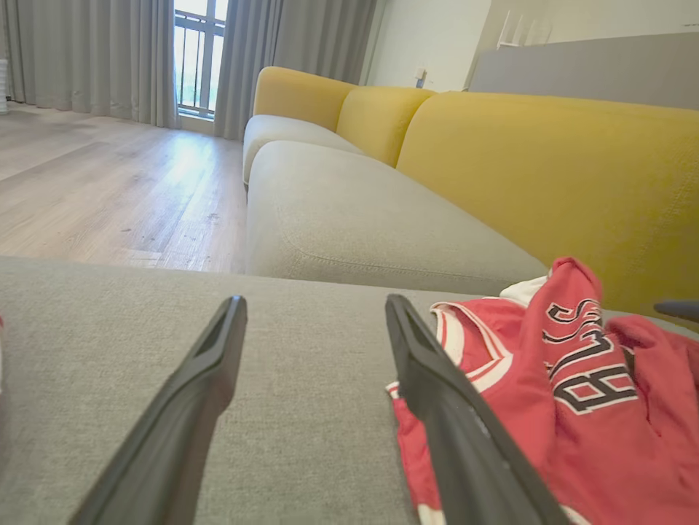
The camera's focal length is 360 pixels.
| camera range to the wooden floor at [30, 182] | 1.32 m |
| the jersey at [582, 408] distance to camera | 0.23 m |
| farther from viewpoint point [363, 189] vs point [392, 60] | point [392, 60] |
